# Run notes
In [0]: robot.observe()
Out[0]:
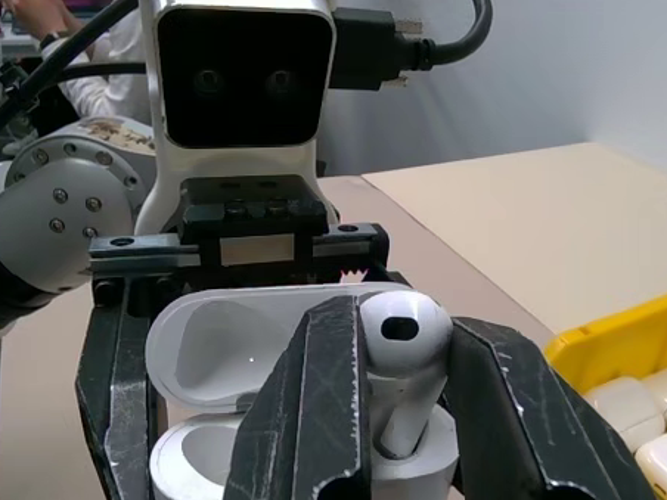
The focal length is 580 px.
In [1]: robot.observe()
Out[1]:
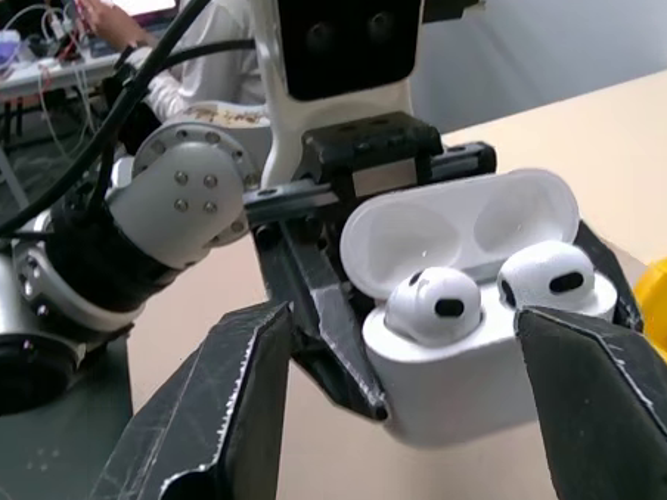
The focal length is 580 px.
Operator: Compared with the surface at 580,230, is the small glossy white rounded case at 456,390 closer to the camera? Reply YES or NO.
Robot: YES
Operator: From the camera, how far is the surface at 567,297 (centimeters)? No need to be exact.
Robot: 11 centimetres
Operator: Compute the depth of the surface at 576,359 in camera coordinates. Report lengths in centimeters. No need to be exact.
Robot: 8 centimetres
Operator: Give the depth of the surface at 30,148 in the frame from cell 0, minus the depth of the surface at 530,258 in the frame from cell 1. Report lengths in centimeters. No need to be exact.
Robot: 10 centimetres
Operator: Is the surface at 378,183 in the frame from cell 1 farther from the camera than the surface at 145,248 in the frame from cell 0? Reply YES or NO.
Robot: YES
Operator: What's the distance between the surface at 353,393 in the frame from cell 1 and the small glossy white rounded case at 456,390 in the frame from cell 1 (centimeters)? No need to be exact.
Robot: 2 centimetres
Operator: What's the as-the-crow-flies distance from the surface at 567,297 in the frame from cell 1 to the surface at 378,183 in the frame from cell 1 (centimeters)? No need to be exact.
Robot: 7 centimetres
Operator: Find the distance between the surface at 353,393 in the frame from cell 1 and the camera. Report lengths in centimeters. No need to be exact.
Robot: 12 centimetres
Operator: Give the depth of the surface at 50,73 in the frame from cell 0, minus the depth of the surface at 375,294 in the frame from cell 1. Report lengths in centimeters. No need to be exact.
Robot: 7 centimetres
